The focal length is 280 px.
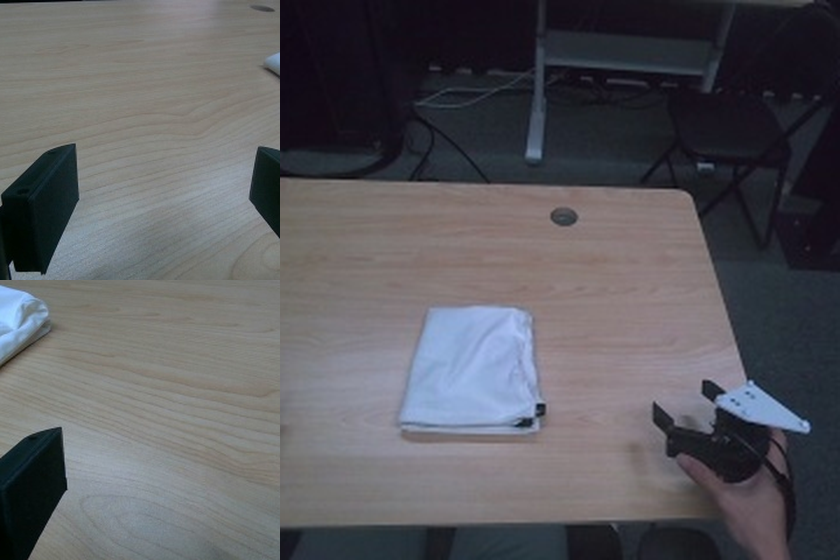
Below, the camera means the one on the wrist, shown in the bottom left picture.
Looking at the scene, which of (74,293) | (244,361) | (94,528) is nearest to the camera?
(94,528)

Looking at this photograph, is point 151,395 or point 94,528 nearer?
point 94,528

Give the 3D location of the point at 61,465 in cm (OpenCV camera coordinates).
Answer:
(-2.6, 1.5, 9.4)

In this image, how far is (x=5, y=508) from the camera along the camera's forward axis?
0.210 feet

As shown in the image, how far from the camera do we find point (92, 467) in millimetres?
157

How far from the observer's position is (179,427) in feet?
0.573

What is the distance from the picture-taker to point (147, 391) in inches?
8.03

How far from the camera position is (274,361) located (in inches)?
8.68

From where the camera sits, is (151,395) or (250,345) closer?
(151,395)

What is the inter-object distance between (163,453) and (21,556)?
0.101 metres

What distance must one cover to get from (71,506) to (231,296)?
0.303 meters

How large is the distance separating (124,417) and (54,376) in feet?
0.263

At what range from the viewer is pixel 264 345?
24.1 centimetres

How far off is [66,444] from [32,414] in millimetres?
41

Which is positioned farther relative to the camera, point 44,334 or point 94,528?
point 44,334

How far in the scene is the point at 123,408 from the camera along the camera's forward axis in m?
0.192

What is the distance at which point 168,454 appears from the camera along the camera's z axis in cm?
15.9

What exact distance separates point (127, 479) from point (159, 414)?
5.4cm

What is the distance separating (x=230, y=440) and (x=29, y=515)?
122 millimetres

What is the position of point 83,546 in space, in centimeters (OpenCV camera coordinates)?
(-2.5, 5.6, 12.4)

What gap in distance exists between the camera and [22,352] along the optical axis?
0.263m

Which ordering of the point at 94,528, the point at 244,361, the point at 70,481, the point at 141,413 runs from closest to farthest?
the point at 94,528 → the point at 70,481 → the point at 141,413 → the point at 244,361

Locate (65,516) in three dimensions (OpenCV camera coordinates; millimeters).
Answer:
(-36, 47, 136)
